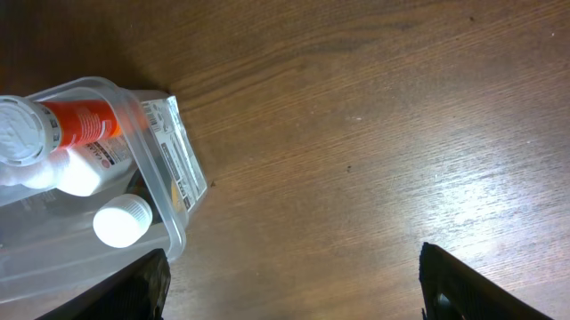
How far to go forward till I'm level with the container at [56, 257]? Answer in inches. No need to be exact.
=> 6 inches
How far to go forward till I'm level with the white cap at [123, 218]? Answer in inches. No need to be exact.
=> 3 inches
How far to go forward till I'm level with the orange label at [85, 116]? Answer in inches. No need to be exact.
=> 4 inches
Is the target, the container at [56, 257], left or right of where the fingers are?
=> left
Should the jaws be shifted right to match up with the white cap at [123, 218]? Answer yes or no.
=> no
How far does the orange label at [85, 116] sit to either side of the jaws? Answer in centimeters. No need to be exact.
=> left: 11 centimeters
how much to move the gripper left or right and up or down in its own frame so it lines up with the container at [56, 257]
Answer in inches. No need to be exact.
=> left: 9 inches / down: 5 inches
